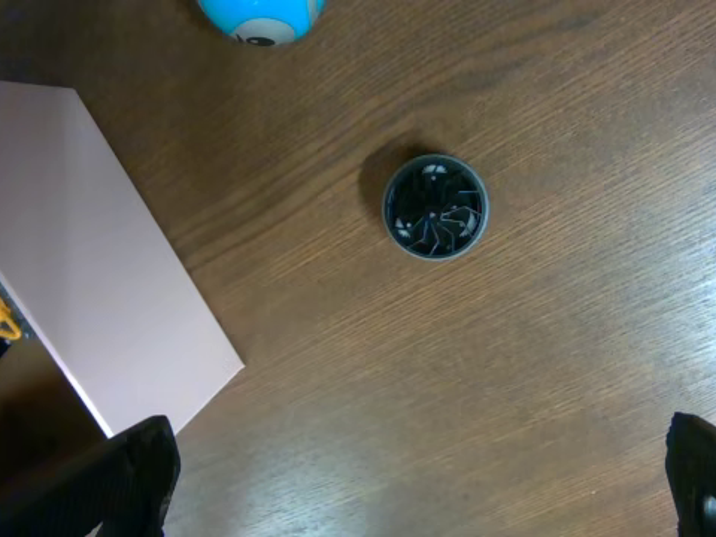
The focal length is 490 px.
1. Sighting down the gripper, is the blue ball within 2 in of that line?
No
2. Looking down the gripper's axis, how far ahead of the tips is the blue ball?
6.1 in
